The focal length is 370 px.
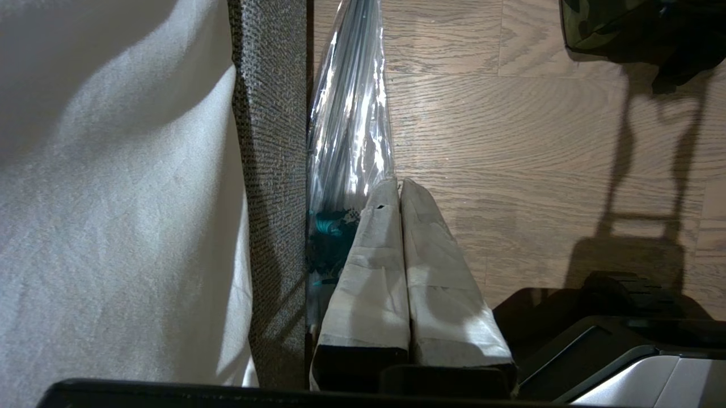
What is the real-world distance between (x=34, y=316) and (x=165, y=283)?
0.134ft

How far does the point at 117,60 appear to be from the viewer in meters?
0.11

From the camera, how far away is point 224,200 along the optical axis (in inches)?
6.99

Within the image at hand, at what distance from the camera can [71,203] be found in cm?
9.6

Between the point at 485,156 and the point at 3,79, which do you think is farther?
the point at 485,156

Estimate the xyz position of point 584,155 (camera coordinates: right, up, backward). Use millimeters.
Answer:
(318, 76, -528)

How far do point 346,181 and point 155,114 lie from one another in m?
0.36

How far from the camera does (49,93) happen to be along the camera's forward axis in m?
0.09

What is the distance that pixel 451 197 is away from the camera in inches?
21.20

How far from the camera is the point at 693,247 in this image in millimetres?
541

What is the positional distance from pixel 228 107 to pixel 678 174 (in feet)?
2.05

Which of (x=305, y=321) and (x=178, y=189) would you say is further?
(x=305, y=321)

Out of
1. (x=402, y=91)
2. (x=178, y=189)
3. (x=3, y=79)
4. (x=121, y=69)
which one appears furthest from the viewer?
(x=402, y=91)

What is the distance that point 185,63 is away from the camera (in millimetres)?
150

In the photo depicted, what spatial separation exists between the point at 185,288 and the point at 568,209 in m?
0.55

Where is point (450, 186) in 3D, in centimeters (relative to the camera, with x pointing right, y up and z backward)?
(12.6, 3.1, -53.7)

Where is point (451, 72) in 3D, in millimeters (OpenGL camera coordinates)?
(123, 193, -519)

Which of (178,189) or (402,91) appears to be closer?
(178,189)

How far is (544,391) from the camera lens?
13.58 inches

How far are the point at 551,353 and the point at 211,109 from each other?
384 millimetres

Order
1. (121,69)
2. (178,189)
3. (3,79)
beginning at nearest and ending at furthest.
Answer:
(3,79) → (121,69) → (178,189)

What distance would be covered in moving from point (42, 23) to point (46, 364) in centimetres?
7.9

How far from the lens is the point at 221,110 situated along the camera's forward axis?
0.18m
